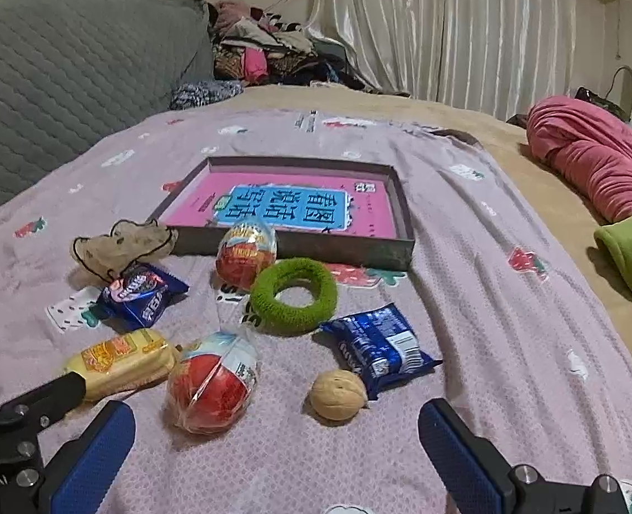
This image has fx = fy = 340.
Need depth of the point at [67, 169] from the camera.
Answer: 58.3cm.
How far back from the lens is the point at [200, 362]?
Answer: 17.2cm.
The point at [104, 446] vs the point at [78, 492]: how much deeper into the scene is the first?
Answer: 2.0cm.
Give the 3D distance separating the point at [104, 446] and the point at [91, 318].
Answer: 23.5cm.
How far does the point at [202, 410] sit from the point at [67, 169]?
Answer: 69.6cm.
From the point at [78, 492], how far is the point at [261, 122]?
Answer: 86.6cm.
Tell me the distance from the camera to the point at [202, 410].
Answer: 15.9cm.
